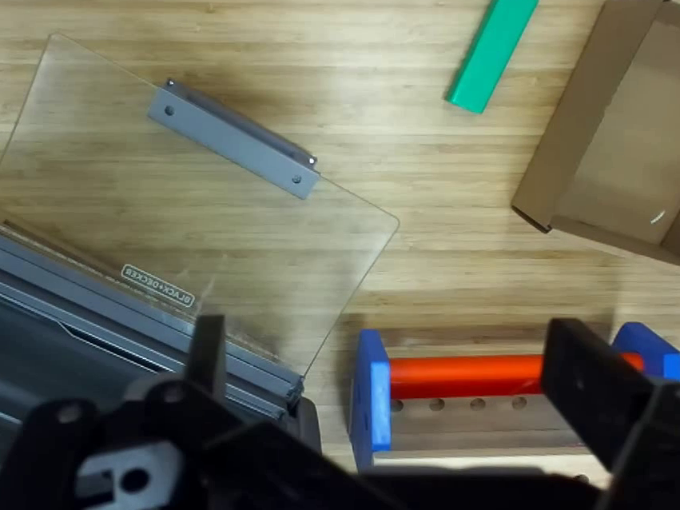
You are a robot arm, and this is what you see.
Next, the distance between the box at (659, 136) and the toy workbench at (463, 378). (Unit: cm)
about 26.3 cm
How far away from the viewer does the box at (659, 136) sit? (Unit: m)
about 0.528 m
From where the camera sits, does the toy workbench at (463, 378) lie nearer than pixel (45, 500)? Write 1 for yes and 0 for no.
0
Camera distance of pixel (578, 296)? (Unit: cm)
about 57.8 cm
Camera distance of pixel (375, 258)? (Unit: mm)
about 538 mm
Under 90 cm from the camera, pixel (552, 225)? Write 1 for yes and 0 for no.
1
